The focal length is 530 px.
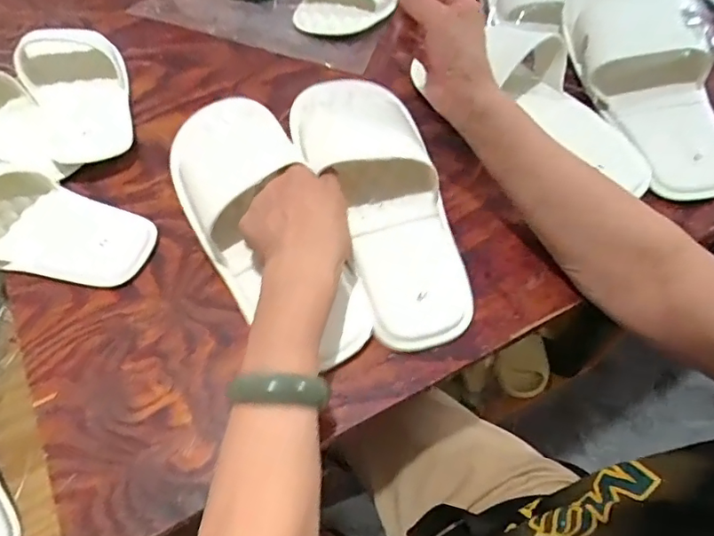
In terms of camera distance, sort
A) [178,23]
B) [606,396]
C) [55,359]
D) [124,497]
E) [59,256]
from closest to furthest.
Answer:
1. [124,497]
2. [55,359]
3. [59,256]
4. [178,23]
5. [606,396]

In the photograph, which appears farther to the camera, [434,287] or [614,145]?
[614,145]

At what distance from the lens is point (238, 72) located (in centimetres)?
59.0

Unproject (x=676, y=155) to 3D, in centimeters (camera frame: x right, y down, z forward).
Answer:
(30.8, -10.8, 51.5)

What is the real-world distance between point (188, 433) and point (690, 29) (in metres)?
0.725

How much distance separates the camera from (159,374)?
404 millimetres

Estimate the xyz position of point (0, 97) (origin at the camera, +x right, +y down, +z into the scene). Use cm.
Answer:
(-37.7, -18.1, 56.4)

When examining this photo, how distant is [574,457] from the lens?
105.2 centimetres

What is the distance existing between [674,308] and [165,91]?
0.521 m

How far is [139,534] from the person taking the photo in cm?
34.6

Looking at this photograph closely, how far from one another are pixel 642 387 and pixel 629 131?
29.27 inches

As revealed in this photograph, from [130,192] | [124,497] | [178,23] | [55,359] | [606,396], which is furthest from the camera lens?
[606,396]

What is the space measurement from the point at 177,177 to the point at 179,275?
84mm

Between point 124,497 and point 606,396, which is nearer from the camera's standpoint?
point 124,497

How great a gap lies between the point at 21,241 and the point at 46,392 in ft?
0.465

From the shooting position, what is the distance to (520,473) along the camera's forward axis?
0.510m

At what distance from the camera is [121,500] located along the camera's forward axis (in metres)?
0.356

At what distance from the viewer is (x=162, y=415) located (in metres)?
0.388

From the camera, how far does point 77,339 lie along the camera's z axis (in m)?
0.422

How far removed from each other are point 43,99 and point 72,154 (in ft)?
0.306

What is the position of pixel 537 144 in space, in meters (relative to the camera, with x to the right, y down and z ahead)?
(0.144, -0.098, 0.424)

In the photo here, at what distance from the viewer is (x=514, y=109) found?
42.7 centimetres

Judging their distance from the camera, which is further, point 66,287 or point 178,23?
point 178,23
